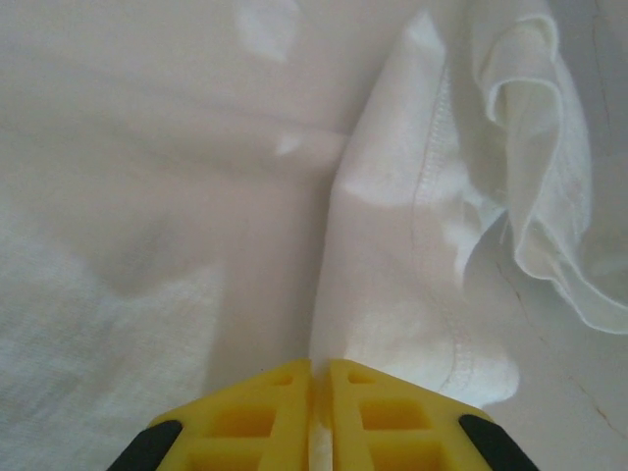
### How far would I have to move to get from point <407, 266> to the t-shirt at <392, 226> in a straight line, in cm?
about 1.4 centimeters

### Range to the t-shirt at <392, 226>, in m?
about 0.127 meters

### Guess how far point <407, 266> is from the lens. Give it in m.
about 0.126 meters

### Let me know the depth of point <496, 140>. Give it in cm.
about 15.1 centimeters

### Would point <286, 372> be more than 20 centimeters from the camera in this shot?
no

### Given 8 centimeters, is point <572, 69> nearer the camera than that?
no

